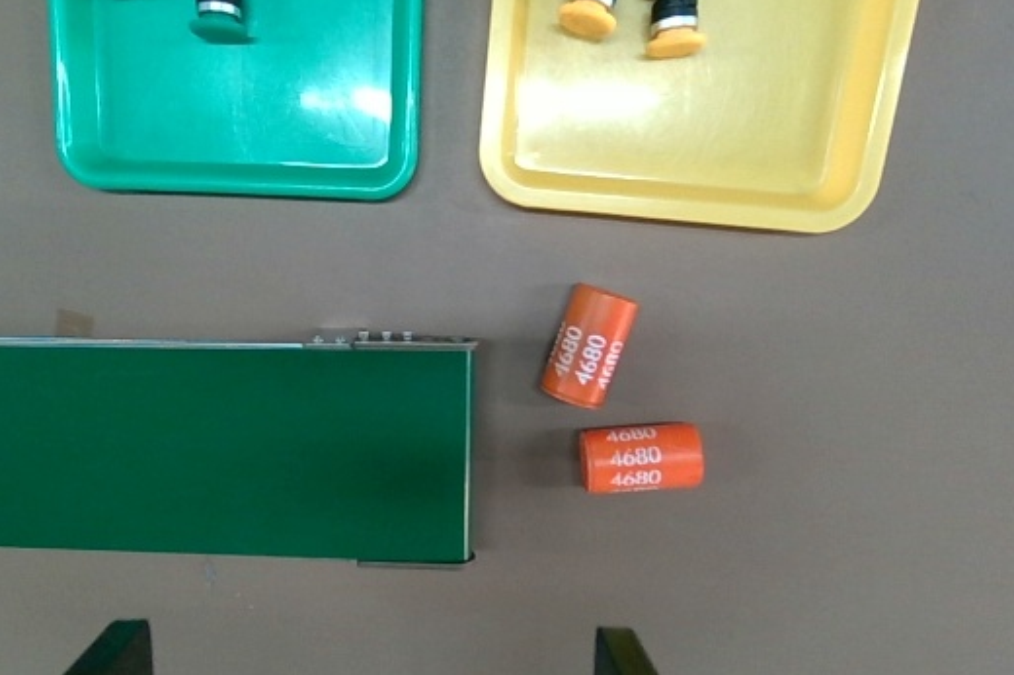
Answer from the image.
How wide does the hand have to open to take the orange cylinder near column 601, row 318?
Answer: 4.5 centimeters
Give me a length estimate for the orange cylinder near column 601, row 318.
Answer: 8.2 centimeters
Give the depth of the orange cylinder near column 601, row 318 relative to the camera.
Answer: 52.2 centimeters
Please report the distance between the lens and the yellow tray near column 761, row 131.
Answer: 51.8 centimeters
